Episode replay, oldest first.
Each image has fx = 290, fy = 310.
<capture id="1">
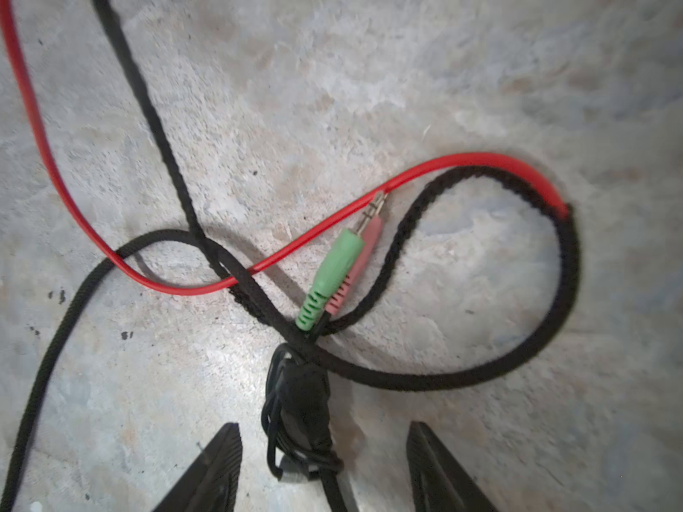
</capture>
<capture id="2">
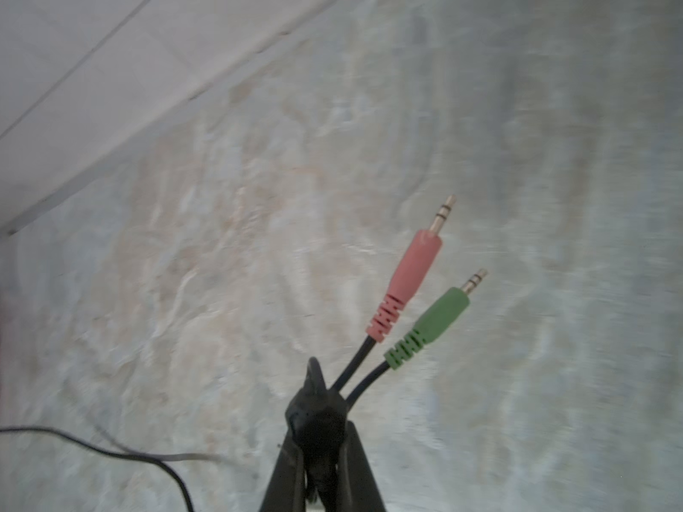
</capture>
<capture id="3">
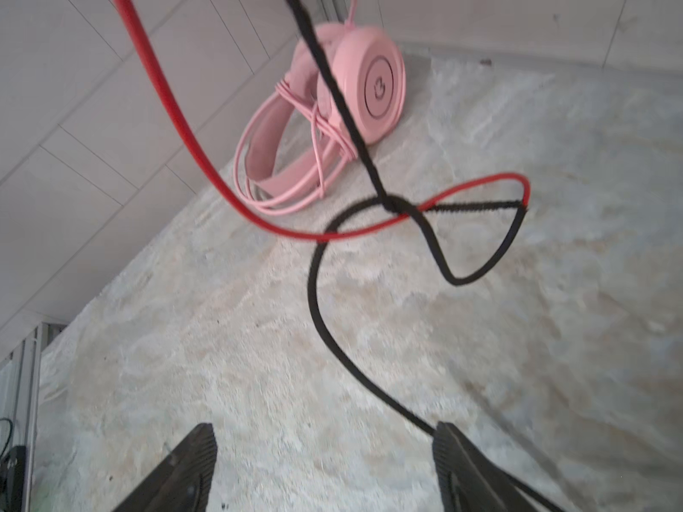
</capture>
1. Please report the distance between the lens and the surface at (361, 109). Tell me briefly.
Depth: 30.0 centimetres.
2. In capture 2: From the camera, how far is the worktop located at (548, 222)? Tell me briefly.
Maybe 19.4 centimetres.
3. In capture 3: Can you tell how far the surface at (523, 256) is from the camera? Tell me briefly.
23.0 centimetres from the camera.
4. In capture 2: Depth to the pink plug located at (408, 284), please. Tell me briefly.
I'd say 11.1 centimetres.
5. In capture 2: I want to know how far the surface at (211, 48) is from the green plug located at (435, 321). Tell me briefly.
approx 33.8 centimetres
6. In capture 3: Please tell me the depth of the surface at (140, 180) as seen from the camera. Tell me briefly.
It's 47.3 centimetres away.
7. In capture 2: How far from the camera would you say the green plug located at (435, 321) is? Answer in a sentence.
The camera is 11.1 centimetres from the green plug located at (435, 321).
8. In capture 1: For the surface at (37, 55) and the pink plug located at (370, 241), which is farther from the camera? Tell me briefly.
It's the surface at (37, 55).
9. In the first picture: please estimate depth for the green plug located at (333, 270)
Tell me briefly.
The depth is 9.1 centimetres.
